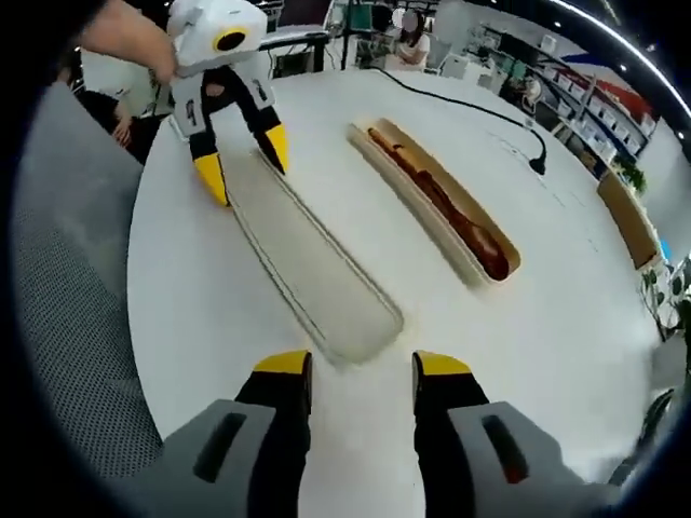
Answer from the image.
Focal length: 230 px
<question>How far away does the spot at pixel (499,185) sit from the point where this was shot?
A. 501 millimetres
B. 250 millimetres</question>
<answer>B.</answer>
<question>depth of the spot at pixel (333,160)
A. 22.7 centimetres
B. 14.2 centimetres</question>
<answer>A.</answer>
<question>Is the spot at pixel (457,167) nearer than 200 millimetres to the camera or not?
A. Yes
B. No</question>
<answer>B.</answer>
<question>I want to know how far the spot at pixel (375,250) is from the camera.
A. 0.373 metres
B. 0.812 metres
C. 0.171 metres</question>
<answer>C.</answer>
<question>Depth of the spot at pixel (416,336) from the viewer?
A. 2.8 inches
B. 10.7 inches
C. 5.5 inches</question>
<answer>C.</answer>
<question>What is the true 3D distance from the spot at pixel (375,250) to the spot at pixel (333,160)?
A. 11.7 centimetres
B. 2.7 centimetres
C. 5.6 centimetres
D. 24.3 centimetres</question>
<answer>A.</answer>
